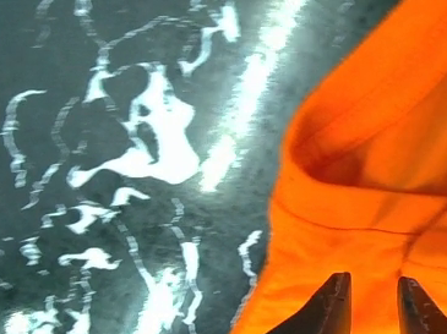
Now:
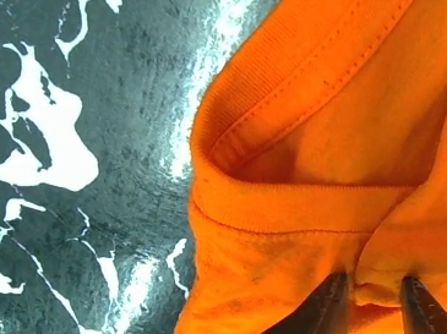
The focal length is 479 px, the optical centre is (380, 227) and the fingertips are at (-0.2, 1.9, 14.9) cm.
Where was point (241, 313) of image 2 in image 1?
[301, 298]
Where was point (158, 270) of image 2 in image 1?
[232, 257]
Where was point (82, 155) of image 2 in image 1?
[186, 155]
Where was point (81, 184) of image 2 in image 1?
[181, 178]
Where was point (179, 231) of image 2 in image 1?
[255, 223]
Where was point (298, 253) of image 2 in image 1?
[357, 248]
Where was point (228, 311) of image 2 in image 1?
[292, 294]
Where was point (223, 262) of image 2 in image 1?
[295, 250]
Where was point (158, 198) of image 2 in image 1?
[242, 194]
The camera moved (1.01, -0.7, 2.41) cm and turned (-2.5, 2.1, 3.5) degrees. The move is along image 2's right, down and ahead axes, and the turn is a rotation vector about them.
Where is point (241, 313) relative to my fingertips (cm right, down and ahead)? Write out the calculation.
Match in image 1: (301, 298)
Lens distortion: small
With the camera's turn undone = (301, 298) rotated by (2.5, -2.1, -3.5) degrees = (287, 282)
Disparity in x = 287 - 241 = 46 px
Pixels from centre = 287 - 380 = -93 px
Depth = (focal length · move right - pixels from centre · move ahead) / disparity = (479 · 1.01 - (-93) · 2.41) / 46 = (483.79 - (-224.13)) / 46 = 707.92 / 46 = 15.4 cm
Right of the camera = (x - centre x) · depth / focal length = (241 - 380) · 15.4 / 479 = -4.5 cm
Down from the camera = (y - centre y) · depth / focal length = (313 - 227) · 15.4 / 479 = 2.8 cm
Offset = (right, down, depth) - fingertips = (-4.5, 2.8, 15.4) - (-0.2, 1.9, 14.9) = (-4.3, 0.9, 0.5) cm
If I closed now, would that point be between the fingertips? maybe
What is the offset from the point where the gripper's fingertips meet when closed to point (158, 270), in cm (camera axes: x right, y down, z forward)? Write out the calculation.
Match in image 1: (232, 257)
Lens distortion: small
With the camera's turn undone = (232, 257) rotated by (2.5, -2.1, -3.5) degrees = (214, 246)
Disparity in x = 214 - 158 = 56 px
Pixels from centre = 214 - 380 = -166 px
Depth = (focal length · move right - pixels from centre · move ahead) / disparity = (479 · 1.01 - (-166) · 2.41) / 56 = (483.79 - (-400.06)) / 56 = 883.85 / 56 = 15.8 cm
Right of the camera = (x - centre x) · depth / focal length = (158 - 380) · 15.8 / 479 = -7.3 cm
Down from the camera = (y - centre y) · depth / focal length = (270 - 227) · 15.8 / 479 = 1.4 cm
Offset = (right, down, depth) - fingertips = (-7.3, 1.4, 15.8) - (-0.2, 1.9, 14.9) = (-7.1, -0.5, 0.9) cm
If I closed now, would that point be between the fingertips? no
